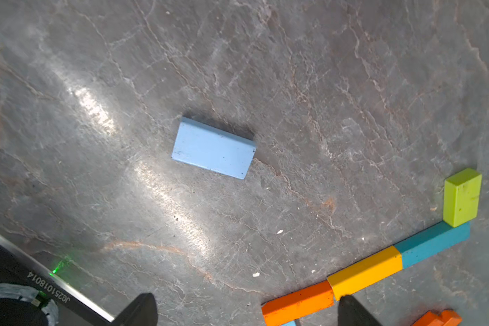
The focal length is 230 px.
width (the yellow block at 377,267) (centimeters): 3.1
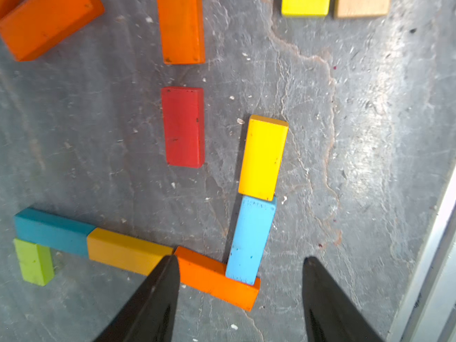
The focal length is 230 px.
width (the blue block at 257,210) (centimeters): 2.9
